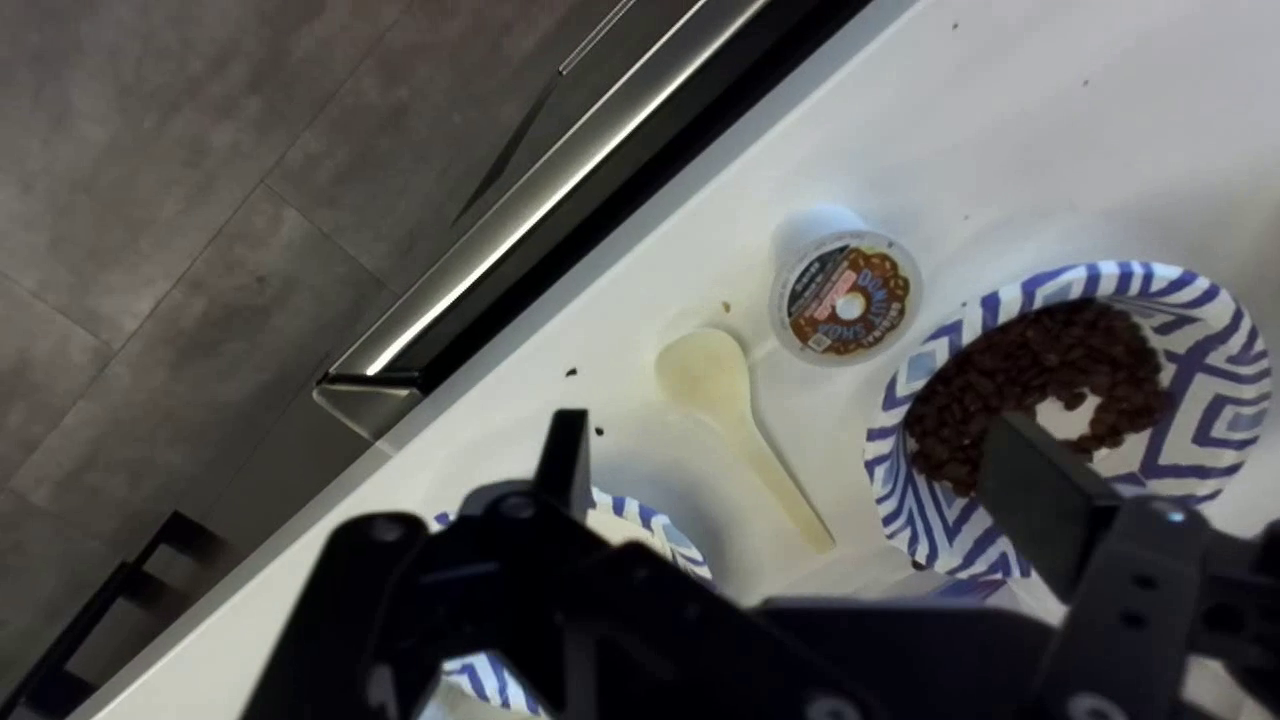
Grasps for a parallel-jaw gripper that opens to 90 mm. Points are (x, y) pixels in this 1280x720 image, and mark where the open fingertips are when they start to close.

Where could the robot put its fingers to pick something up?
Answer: [[740, 316], [923, 219]]

